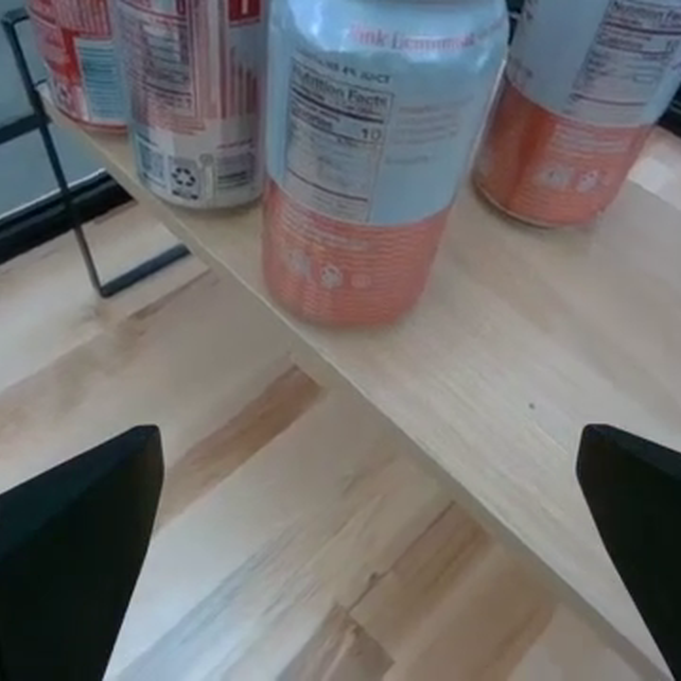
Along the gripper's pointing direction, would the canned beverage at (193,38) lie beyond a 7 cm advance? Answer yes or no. Yes
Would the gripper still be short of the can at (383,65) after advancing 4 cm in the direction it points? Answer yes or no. Yes
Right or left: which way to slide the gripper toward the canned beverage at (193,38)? Left
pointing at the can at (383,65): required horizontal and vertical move 0.6 cm right; 6.9 cm up
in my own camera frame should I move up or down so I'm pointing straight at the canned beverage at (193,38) Up
